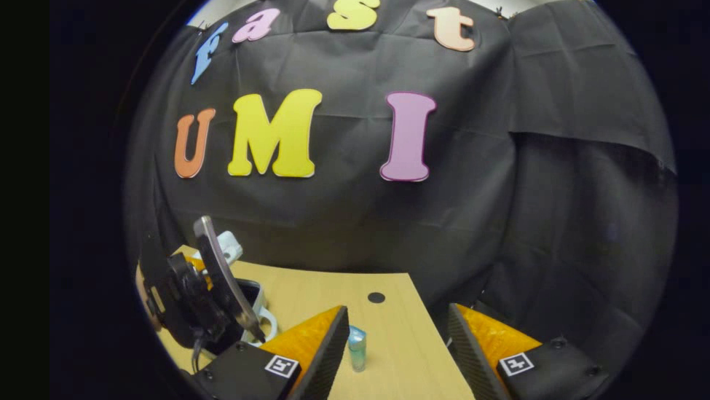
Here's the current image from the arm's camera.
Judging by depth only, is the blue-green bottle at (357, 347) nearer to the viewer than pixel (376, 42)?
yes
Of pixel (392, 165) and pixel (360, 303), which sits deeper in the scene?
pixel (392, 165)
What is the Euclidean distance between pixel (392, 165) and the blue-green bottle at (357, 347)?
roughly 571 mm
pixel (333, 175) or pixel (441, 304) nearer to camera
pixel (333, 175)
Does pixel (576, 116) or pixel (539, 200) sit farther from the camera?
pixel (539, 200)
